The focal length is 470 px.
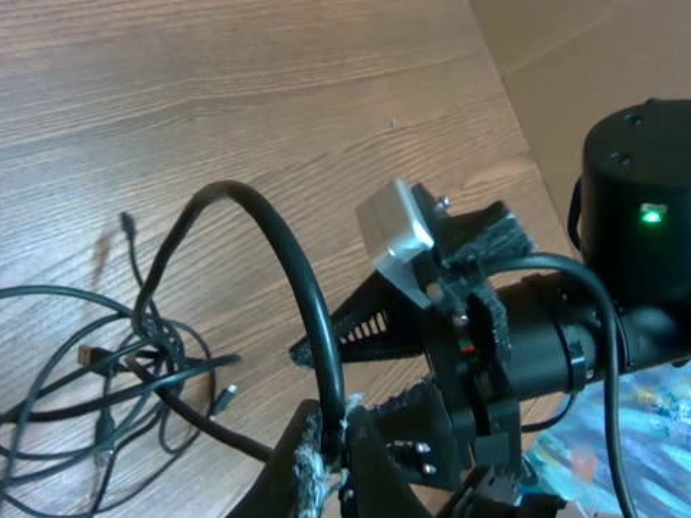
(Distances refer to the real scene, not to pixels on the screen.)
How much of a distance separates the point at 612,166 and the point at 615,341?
3.24 inches

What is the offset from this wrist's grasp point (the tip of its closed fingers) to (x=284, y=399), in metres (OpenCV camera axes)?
(-0.065, 0.120, 0.415)

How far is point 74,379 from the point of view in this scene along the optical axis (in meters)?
0.395

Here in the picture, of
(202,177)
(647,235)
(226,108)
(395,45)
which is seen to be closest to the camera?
(647,235)

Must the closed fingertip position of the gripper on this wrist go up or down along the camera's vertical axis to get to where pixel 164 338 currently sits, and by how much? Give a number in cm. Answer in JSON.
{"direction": "down", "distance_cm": 4.1}

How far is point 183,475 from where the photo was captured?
0.433 m

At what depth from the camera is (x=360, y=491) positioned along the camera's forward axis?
6.0 centimetres

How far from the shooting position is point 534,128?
0.925 metres

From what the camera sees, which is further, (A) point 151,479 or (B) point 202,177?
(B) point 202,177

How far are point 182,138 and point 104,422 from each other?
289 millimetres

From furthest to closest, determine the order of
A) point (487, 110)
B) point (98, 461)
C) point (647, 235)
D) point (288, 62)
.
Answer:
point (487, 110) > point (288, 62) > point (98, 461) > point (647, 235)

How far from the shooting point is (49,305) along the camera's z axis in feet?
1.293

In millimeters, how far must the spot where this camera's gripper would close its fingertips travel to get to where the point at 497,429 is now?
127

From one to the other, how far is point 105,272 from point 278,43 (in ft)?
1.198

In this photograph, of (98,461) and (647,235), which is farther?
(98,461)

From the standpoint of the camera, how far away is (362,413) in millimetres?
84

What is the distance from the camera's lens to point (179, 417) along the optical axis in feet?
1.444

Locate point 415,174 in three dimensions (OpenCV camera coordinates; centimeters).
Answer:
(10.6, -12.8, 71.3)

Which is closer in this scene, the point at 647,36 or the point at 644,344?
the point at 644,344

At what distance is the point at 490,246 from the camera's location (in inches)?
6.97

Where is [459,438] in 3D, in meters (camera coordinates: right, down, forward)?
(0.048, 0.076, 0.197)

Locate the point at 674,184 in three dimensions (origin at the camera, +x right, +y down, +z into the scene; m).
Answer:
(0.116, -0.026, 0.165)

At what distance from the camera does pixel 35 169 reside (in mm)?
407

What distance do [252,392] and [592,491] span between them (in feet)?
3.688

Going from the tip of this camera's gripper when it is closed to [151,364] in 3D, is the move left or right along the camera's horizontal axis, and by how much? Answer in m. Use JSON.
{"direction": "left", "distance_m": 0.178}

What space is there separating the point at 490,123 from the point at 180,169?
1.981 feet

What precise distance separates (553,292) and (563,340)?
2.3 cm
